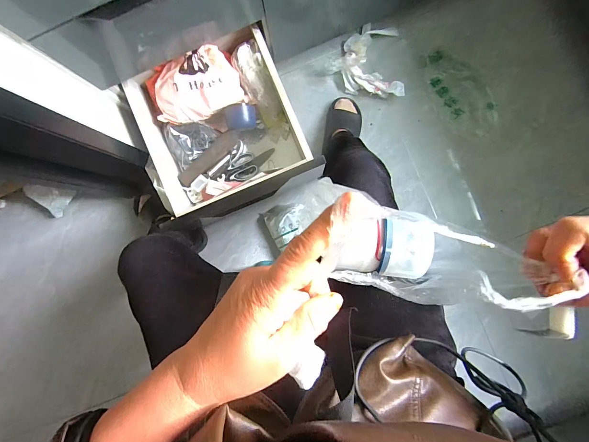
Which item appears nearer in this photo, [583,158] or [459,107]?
[459,107]

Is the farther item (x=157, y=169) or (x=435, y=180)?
(x=435, y=180)

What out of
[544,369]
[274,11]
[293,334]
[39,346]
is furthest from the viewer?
[39,346]

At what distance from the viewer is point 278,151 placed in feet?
2.879

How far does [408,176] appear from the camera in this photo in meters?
1.008

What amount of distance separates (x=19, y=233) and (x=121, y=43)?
0.779 meters

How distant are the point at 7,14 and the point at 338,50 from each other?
2.745 feet

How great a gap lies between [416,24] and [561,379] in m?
1.077

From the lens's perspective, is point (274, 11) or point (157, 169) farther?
point (274, 11)

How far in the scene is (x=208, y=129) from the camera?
845 millimetres

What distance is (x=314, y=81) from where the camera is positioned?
1003 mm

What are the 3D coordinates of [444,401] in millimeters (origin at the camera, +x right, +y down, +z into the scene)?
(147, 177, 288)

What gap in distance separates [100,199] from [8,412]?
0.876m

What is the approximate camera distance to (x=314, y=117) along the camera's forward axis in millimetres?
1023

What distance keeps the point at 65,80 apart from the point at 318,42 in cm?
75.3

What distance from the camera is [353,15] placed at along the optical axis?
0.973 meters

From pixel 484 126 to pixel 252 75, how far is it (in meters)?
0.740

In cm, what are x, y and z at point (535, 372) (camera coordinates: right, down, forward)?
(28.9, 18.2, 35.3)

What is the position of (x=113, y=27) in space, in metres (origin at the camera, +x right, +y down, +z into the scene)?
(-0.486, -0.521, 0.788)

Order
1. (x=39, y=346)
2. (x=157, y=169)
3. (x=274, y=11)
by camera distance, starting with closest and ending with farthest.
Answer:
(x=157, y=169)
(x=274, y=11)
(x=39, y=346)

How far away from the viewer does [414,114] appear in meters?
1.004

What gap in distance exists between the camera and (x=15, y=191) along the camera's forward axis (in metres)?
0.937

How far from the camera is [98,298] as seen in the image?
1.020 meters
